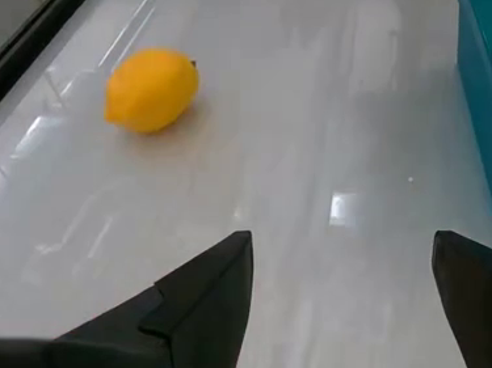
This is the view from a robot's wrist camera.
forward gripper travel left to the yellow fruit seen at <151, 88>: 19.1cm
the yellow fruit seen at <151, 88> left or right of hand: left
